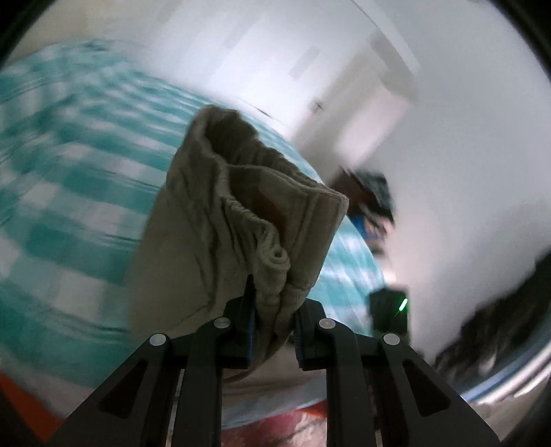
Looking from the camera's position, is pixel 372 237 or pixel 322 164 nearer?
pixel 372 237

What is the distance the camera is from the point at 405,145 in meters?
1.96

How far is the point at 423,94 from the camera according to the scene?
173.6cm

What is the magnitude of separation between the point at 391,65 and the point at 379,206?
2242 mm

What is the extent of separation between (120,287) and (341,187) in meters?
2.10

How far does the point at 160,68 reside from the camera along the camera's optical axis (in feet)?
4.66

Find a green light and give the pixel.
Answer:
(403, 304)

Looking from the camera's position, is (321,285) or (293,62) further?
(293,62)

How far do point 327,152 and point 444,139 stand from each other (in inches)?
74.59

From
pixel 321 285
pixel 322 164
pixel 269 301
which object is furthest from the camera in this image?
pixel 322 164

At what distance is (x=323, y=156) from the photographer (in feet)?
10.55

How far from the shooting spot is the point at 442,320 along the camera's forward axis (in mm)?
1272

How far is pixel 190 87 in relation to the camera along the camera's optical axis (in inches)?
66.15

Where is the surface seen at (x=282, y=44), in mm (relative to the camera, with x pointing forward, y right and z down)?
(1543, 98, -1829)

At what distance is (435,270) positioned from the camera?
57.60 inches

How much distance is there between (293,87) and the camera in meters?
1.95

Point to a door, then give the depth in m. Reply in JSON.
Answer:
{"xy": [362, 103], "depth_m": 2.574}

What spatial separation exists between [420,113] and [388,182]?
39.71 inches

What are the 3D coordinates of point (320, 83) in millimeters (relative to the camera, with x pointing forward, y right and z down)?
(1968, 547, -1624)
